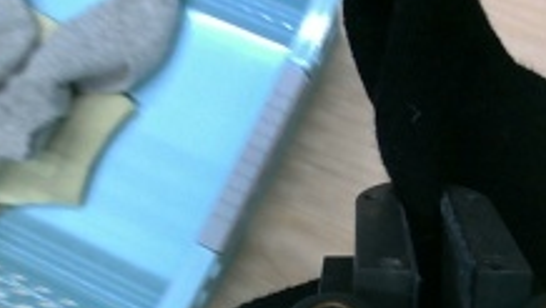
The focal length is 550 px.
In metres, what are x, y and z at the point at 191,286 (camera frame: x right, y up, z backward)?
(-0.030, -0.050, -0.211)

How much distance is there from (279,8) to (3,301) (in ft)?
0.65

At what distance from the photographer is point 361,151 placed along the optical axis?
0.29m

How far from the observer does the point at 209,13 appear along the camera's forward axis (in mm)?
326

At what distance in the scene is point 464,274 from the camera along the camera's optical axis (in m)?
0.07

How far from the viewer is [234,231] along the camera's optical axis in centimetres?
21.7

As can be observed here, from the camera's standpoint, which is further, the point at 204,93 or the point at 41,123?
the point at 204,93

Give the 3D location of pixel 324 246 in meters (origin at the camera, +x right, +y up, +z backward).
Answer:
(0.028, -0.049, -0.286)

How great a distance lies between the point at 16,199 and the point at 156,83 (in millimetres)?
96

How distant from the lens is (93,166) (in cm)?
31.9

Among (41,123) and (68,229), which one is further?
(68,229)

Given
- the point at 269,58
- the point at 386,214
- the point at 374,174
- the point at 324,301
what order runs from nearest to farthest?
the point at 324,301, the point at 386,214, the point at 374,174, the point at 269,58

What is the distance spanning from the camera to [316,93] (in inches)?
12.03

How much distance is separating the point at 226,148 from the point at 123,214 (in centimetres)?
6.5

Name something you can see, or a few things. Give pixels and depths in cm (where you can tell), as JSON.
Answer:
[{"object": "blue basket", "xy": [241, 189], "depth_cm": 21.5}, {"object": "black sock", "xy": [474, 131]}]

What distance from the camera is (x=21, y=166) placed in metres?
0.31

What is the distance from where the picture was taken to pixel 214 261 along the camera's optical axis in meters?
0.21

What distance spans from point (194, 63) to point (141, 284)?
124 millimetres
